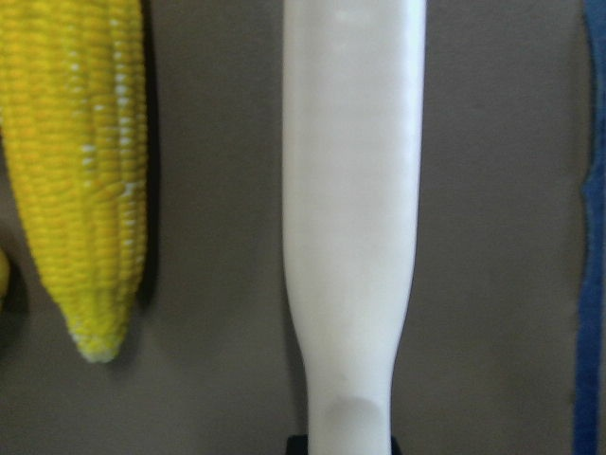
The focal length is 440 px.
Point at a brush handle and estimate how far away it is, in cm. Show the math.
Location: (351, 189)
Edge pixels: (283, 226), (417, 227)
Apparent size = sqrt((417 - 283)^2 + (227 - 226)^2) = 134 px
True size ≈ 3.5 cm
Depth = focal length * true size / apparent size = 440 * 3.5 / 134 = 11.5 cm
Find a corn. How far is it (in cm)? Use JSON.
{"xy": [85, 189], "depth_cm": 13.4}
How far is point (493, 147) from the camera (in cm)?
17.2
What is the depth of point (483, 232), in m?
0.177
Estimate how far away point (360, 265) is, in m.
0.109
